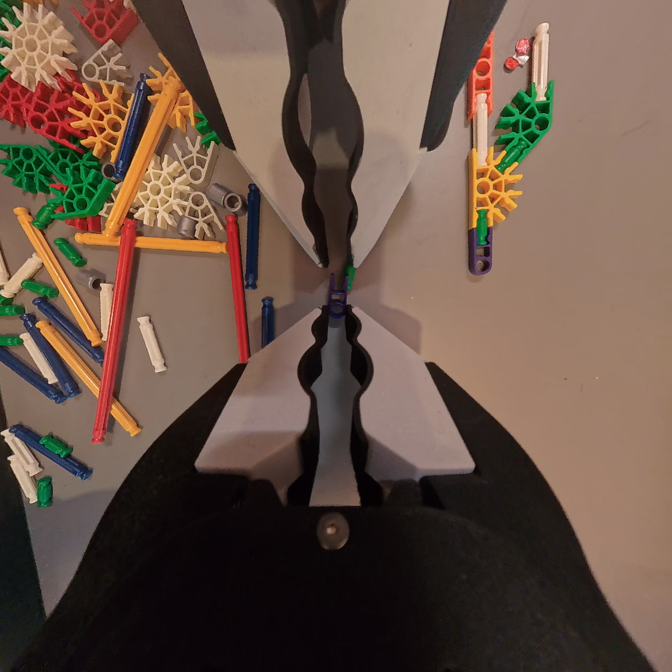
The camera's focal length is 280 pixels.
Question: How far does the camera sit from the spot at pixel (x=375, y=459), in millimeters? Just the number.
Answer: 71

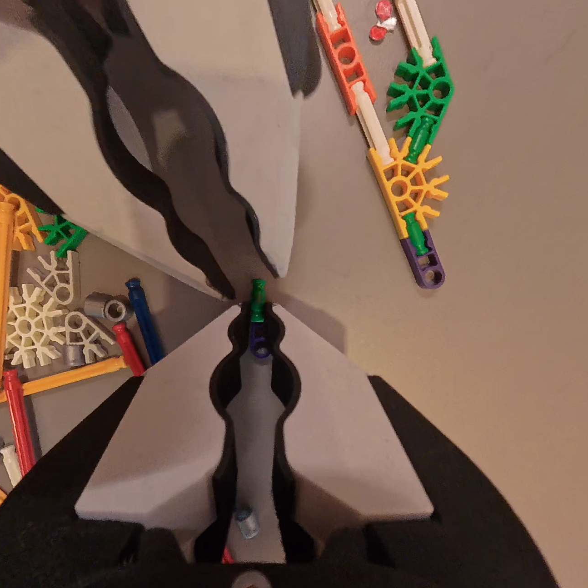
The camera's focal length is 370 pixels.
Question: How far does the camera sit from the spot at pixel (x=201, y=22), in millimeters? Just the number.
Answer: 78

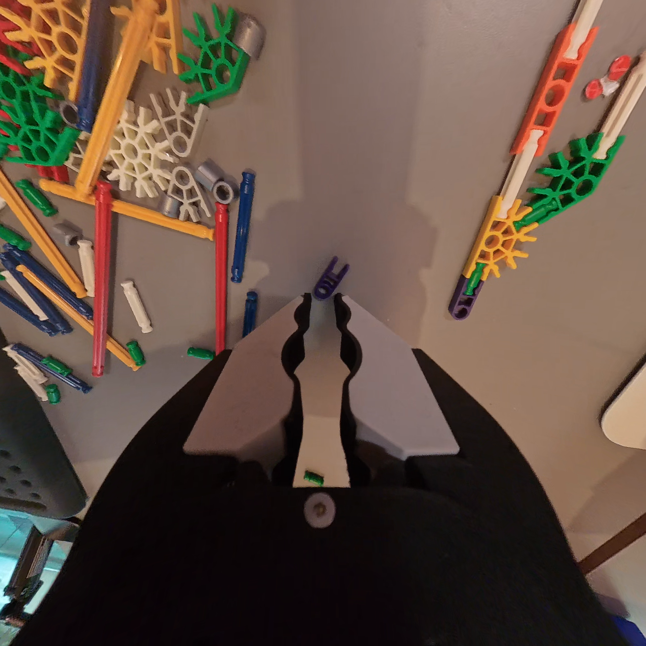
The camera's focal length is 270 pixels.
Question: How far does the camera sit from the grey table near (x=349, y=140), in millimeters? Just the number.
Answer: 118

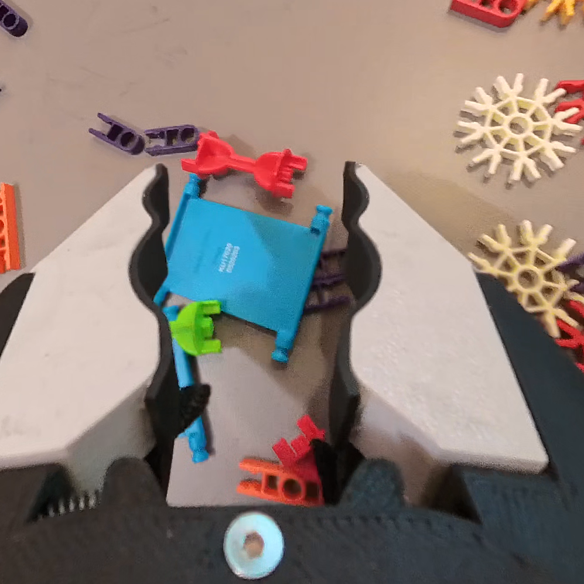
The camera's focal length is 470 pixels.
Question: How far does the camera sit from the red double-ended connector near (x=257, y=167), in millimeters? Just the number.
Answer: 166

